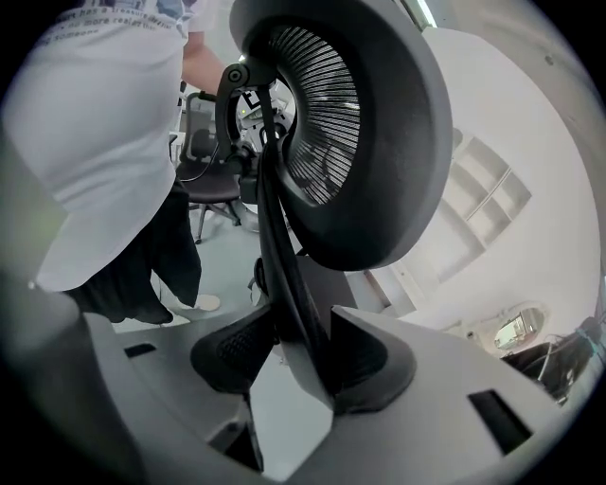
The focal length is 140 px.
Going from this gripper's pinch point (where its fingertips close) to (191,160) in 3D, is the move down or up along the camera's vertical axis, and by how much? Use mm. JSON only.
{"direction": "up", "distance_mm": 765}

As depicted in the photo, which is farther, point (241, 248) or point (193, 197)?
point (241, 248)

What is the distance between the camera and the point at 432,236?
44.48 inches

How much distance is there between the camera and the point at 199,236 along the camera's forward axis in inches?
40.36

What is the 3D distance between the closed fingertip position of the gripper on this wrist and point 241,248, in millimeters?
1224

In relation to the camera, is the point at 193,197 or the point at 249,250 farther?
the point at 249,250

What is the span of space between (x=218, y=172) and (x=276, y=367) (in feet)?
5.035

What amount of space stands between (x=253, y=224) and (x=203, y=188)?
534 millimetres

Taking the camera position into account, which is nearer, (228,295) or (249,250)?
(228,295)

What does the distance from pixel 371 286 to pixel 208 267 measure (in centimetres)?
183.7

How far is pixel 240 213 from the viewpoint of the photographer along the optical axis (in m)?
1.308

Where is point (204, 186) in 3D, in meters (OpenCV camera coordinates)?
(-0.739, -0.407, 0.901)

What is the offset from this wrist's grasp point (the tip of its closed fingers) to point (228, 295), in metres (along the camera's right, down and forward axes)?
(-0.526, 0.333, 0.810)

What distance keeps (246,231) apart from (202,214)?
0.438m

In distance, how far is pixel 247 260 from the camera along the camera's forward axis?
1155 mm

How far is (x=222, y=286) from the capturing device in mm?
933

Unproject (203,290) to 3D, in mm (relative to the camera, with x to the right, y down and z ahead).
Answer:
(-700, 345, 850)

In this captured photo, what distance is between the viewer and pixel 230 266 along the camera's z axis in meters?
1.057

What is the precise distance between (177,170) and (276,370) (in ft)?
5.494

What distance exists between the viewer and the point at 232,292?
0.941 m

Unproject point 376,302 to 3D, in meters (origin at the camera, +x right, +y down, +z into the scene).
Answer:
(0.905, 0.769, 1.591)

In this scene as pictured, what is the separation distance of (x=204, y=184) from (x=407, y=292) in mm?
1735

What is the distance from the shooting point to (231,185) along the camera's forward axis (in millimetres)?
1017

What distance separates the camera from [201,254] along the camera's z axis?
3.281 feet
